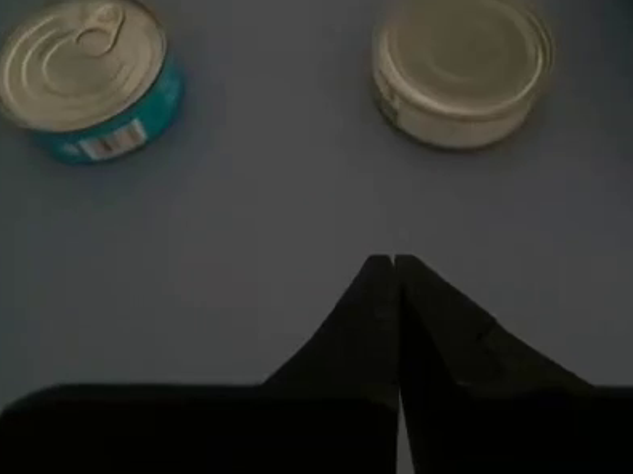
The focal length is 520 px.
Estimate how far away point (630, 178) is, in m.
0.252
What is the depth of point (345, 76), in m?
0.281
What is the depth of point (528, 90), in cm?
23.9
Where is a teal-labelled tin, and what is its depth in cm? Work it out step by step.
Pixel: (82, 74)
Opposite edges: (3, 110), (167, 51)
Span in pixels = sqrt((167 - 3)**2 + (110 - 51)**2) = 174 px
True span ~ 7.9 cm
Depth = focal length * true span / span in pixels = 520 * 7.9 / 174 = 23.6 cm
